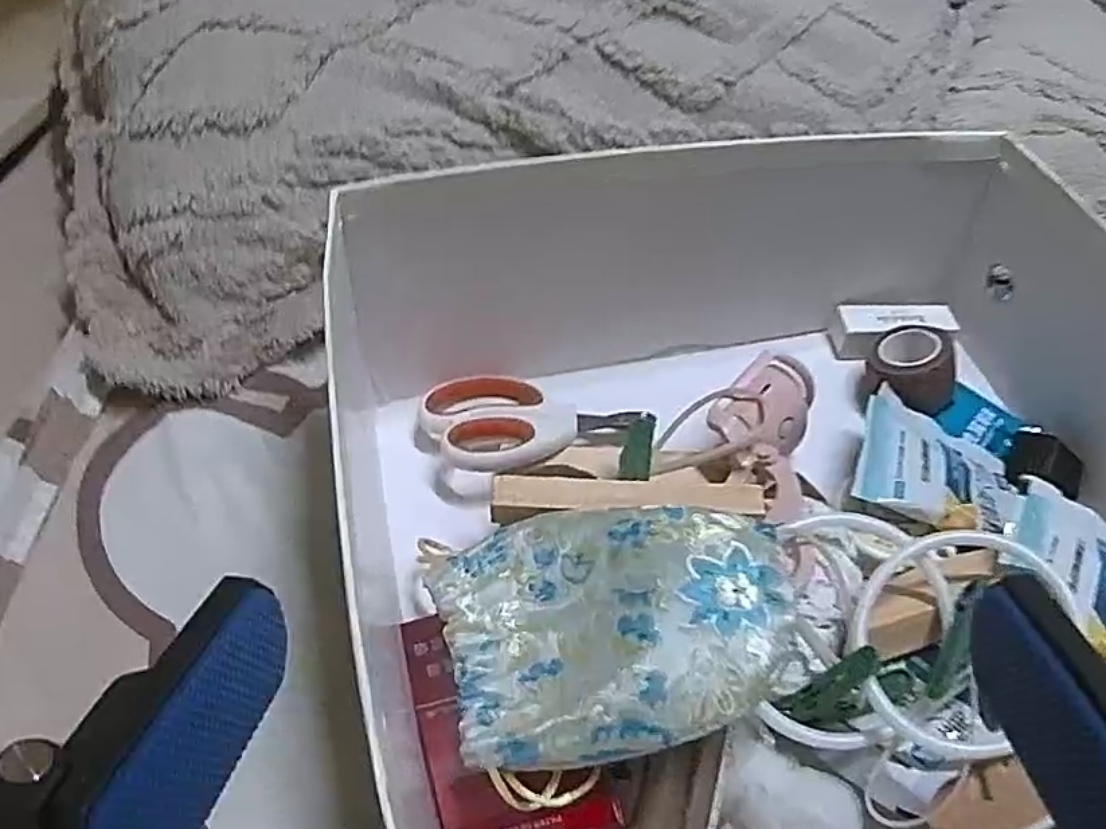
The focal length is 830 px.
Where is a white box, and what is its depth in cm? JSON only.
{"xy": [625, 280], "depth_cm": 35.1}
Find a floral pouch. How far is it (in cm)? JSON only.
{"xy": [617, 632], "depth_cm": 22.3}
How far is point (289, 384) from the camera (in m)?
0.347
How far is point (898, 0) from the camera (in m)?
0.567
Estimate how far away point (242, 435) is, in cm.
32.1
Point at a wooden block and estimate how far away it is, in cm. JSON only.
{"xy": [520, 497], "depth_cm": 27.8}
